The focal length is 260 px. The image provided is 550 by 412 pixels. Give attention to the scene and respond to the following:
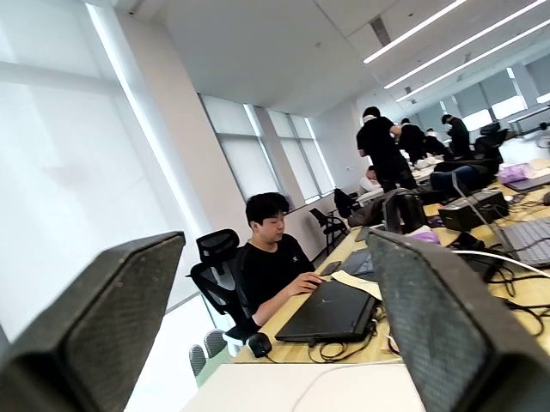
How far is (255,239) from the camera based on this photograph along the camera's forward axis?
1.275 meters

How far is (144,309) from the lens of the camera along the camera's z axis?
0.074 m

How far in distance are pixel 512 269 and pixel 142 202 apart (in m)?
1.773

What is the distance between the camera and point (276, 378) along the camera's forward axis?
56.0 cm

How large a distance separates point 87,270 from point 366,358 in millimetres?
576

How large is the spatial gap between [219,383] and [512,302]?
0.649 m

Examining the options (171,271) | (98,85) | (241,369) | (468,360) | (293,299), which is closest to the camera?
(468,360)

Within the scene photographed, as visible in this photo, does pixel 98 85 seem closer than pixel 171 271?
No

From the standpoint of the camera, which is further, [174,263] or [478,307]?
[174,263]

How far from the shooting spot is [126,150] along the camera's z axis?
1.687 meters

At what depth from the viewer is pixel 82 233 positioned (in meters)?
1.366

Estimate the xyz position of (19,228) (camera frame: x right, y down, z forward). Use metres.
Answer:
(-1.142, 0.032, 1.160)

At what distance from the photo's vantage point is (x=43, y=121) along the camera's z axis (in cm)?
136.3

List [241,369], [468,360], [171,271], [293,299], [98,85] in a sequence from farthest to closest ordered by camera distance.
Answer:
[98,85] → [293,299] → [241,369] → [171,271] → [468,360]

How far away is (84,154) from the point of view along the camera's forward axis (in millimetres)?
1485

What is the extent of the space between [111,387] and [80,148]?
1.825 meters

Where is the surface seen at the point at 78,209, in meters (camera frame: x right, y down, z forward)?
(-1.034, -0.062, 1.381)

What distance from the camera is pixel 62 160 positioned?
1.384 metres

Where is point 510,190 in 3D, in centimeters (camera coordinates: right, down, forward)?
(108.9, -14.2, 120.5)

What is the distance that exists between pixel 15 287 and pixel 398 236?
1.545 metres

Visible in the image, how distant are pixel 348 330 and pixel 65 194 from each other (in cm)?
151.2

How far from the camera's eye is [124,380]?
66 mm
